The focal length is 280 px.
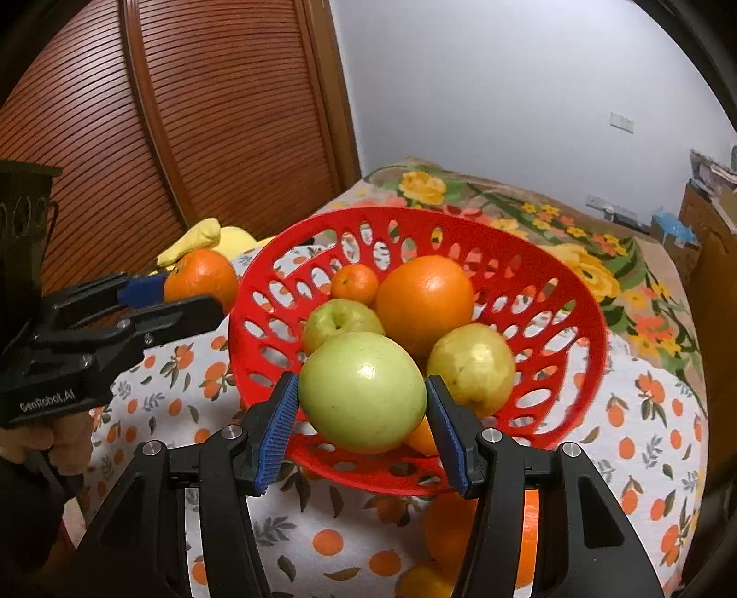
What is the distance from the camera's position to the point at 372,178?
3.782ft

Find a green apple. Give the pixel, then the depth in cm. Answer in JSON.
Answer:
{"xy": [362, 391], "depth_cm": 9.5}

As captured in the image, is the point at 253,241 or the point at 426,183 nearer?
the point at 253,241

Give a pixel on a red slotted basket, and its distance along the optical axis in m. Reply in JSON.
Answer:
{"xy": [576, 295], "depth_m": 0.145}

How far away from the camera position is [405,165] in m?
1.166

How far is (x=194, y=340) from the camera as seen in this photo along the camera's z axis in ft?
0.998

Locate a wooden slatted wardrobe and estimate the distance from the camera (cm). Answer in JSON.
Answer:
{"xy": [207, 115], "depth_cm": 62.1}

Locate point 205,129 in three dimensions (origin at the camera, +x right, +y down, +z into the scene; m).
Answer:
(-0.469, -0.527, 0.639)

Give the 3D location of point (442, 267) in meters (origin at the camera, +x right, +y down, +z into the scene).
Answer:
(0.061, -0.028, 0.207)

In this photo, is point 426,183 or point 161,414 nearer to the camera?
point 161,414

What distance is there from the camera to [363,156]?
2.128 metres

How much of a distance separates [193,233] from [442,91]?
1760mm

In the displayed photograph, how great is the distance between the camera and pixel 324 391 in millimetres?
99

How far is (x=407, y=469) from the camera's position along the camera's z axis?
0.173m

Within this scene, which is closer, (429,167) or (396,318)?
(396,318)

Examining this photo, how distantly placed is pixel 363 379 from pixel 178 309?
0.281ft

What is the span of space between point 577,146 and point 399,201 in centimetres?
135.7

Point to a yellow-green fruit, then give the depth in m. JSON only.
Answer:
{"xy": [470, 364], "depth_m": 0.148}

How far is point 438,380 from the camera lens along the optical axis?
10.8 centimetres

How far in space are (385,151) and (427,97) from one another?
1.918 feet

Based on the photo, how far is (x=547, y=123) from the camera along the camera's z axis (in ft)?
3.946
